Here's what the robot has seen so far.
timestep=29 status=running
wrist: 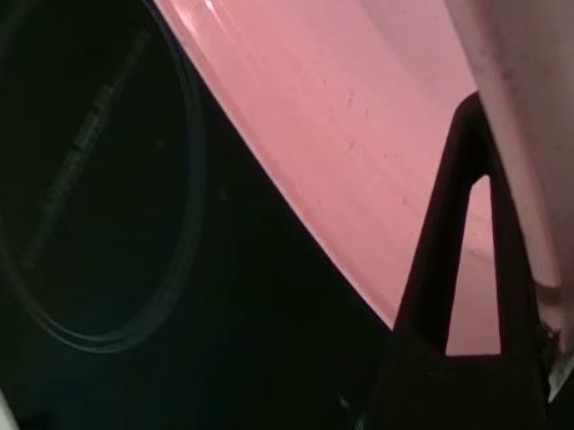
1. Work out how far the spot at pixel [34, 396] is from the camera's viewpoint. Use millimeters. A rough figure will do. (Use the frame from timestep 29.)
~478 millimetres
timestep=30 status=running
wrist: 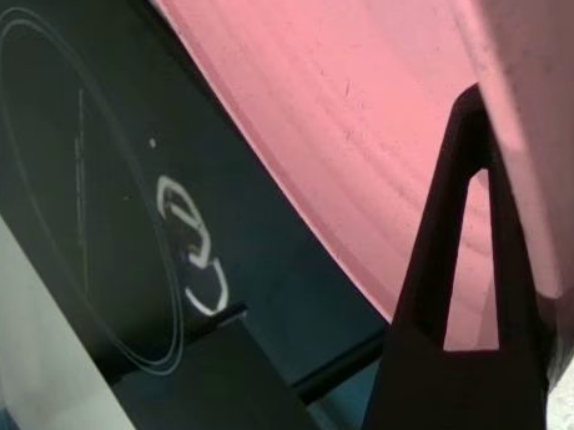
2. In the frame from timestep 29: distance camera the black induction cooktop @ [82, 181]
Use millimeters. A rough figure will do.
~414 millimetres
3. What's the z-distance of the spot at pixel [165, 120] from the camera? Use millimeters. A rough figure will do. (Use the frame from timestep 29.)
~362 millimetres
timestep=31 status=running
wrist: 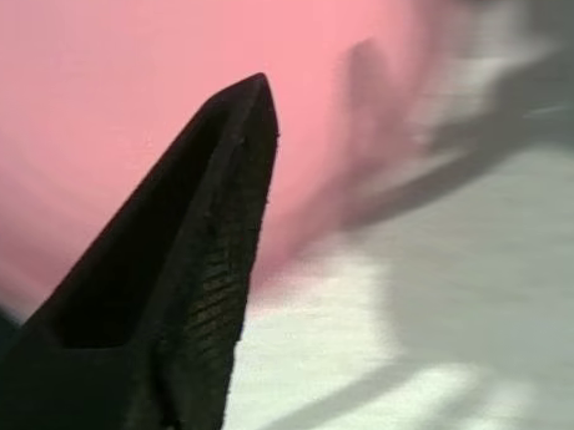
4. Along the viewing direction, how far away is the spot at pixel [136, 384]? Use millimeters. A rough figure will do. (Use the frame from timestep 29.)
~405 millimetres
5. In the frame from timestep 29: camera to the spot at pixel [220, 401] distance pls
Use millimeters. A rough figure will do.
~362 millimetres
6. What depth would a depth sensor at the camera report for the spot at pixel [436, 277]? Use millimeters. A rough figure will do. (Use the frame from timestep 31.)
~189 millimetres
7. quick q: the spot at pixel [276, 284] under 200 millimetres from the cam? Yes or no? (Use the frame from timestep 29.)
no
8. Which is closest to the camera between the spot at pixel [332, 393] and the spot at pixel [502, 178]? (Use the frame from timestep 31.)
the spot at pixel [502, 178]
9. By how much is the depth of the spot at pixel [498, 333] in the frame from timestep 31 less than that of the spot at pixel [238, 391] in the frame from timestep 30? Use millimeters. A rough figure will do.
184 millimetres
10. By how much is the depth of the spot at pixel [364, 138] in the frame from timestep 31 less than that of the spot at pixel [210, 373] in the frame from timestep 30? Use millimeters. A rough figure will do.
199 millimetres
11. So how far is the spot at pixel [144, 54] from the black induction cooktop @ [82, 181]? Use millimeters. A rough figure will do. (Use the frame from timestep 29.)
~79 millimetres
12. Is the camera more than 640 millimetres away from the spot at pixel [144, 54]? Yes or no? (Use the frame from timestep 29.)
no
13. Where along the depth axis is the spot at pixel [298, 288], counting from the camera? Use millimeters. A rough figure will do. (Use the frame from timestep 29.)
~318 millimetres
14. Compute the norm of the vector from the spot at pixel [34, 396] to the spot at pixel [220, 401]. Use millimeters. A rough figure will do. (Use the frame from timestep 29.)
~156 millimetres
